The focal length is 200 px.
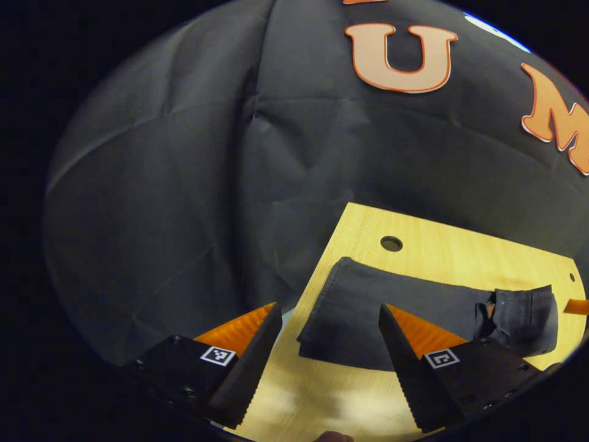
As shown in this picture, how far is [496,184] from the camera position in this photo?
294mm

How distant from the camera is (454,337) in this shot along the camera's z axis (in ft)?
0.211

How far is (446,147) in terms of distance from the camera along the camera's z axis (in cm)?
33.8

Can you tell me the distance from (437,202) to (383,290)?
0.346 meters

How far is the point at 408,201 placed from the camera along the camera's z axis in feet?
1.572

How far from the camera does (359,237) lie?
0.403 m

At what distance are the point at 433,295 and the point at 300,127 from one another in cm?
55.7

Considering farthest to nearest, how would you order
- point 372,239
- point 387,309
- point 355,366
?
point 372,239, point 355,366, point 387,309

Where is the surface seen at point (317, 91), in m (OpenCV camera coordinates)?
(0.040, -0.387, 0.412)

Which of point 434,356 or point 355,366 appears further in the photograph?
point 355,366

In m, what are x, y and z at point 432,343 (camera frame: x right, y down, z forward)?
(0.071, 0.077, 0.067)

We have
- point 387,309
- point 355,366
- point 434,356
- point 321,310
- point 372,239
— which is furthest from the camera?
point 372,239

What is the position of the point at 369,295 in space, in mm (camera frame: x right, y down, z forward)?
(116, 138, 279)

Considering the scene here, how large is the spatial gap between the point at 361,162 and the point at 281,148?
0.767 feet

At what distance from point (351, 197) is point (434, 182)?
248 mm

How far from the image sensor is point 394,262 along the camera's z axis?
34.2 centimetres

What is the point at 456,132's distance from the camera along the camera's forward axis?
300 mm

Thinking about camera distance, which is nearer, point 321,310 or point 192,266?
point 321,310

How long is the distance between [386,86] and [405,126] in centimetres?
12.9

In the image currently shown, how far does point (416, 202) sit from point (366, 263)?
0.285 meters

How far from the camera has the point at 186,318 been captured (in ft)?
1.411

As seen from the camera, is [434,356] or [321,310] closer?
[434,356]

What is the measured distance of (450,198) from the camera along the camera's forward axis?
1.324ft
